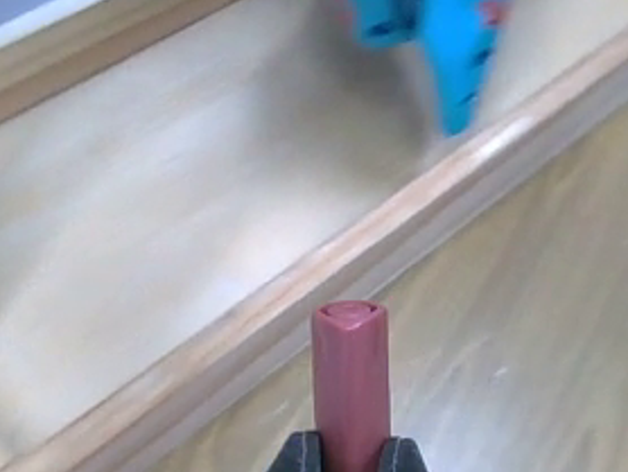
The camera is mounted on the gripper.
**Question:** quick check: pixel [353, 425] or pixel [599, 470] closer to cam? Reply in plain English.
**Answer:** Out of pixel [353, 425] and pixel [599, 470], closest to the camera is pixel [353, 425].

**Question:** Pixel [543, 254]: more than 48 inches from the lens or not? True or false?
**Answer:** False.

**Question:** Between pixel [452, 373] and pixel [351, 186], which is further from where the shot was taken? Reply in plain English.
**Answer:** Between pixel [351, 186] and pixel [452, 373], the more distant from the lens is pixel [351, 186].

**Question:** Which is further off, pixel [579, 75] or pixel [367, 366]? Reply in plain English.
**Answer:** Of pixel [579, 75] and pixel [367, 366], the more distant from the viewpoint is pixel [579, 75].

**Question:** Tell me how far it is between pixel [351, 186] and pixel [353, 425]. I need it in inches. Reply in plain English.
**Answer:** Straight-line distance, pixel [351, 186] to pixel [353, 425]: 14.9 inches.

